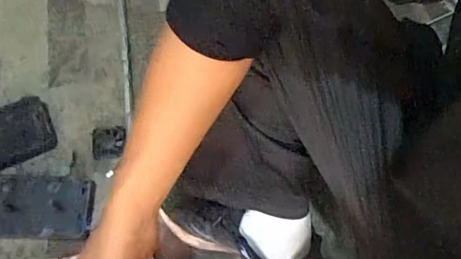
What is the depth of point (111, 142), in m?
0.723
